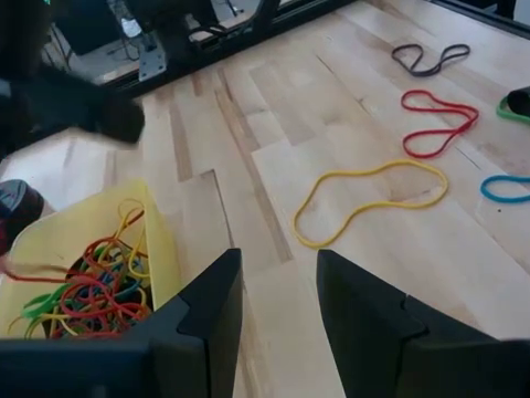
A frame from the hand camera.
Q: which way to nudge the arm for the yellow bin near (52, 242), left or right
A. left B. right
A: A
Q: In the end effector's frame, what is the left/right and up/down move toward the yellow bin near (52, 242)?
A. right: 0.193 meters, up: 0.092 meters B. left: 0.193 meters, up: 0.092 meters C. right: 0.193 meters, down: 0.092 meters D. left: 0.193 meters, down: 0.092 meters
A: D
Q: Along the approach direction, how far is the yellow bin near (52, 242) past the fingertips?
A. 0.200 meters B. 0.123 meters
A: A
